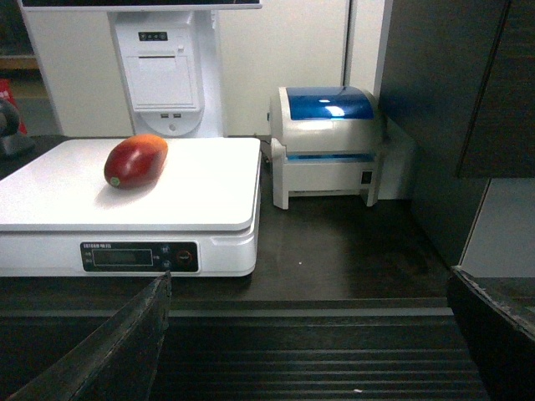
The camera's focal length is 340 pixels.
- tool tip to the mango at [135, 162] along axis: 292 millimetres.
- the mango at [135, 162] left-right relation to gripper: Left.
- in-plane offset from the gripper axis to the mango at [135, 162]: Left 176 millimetres, down 82 millimetres.
